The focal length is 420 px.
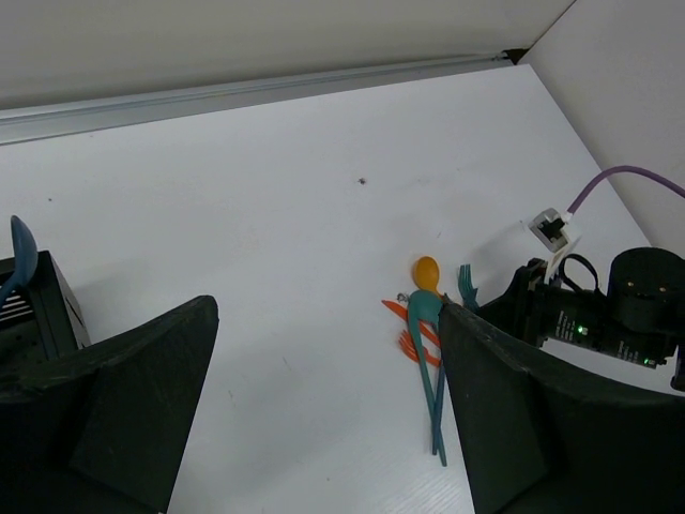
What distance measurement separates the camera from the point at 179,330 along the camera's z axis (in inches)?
4.63

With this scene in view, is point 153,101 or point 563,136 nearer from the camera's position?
point 153,101

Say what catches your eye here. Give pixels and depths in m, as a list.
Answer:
- teal spoon handle (19,257): 0.252 m

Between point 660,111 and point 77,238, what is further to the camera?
point 660,111

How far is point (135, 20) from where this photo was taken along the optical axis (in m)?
0.418

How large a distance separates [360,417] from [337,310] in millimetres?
119

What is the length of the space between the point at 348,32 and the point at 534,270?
1.330ft

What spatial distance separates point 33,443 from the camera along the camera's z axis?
63 millimetres

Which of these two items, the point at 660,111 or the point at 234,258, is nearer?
the point at 234,258

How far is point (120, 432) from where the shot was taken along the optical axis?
3.45 inches

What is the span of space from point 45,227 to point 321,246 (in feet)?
0.926

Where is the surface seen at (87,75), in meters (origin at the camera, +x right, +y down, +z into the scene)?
(-0.278, -0.201, 0.452)

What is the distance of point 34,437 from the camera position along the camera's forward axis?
0.063m

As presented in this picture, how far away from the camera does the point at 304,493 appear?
1.309ft

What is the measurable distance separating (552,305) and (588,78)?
0.578 metres

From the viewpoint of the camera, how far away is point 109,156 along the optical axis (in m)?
0.448

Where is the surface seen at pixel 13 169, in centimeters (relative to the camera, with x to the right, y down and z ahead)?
(-32.2, -8.9, 40.7)

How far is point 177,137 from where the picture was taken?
0.488 meters
